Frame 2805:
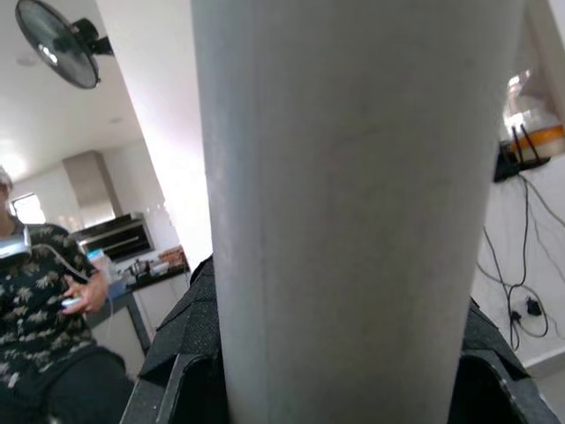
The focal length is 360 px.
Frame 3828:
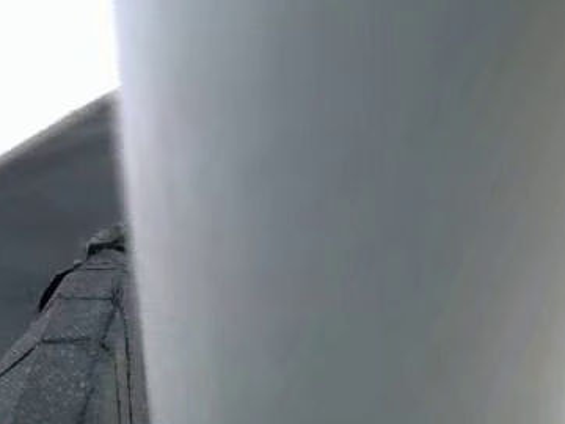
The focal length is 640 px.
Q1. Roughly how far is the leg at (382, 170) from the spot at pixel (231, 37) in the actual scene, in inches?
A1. 0.6 inches

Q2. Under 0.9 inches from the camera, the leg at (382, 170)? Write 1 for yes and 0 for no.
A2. 0

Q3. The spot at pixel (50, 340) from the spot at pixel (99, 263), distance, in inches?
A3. 0.6 inches

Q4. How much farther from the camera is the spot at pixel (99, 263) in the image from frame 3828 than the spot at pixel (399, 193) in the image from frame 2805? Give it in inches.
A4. 1.3 inches

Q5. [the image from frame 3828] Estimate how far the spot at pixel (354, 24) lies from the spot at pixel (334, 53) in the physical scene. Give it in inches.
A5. 0.1 inches

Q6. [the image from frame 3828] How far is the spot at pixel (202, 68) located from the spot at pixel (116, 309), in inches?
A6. 1.3 inches

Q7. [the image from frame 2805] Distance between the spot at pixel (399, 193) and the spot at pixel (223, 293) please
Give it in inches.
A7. 1.3 inches

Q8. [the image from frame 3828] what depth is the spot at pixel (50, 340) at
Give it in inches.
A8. 2.7 inches

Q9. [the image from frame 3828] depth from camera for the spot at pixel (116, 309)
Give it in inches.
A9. 2.9 inches

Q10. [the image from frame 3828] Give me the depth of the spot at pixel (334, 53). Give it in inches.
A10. 1.9 inches

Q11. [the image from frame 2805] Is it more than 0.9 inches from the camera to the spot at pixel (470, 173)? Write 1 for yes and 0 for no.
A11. 1

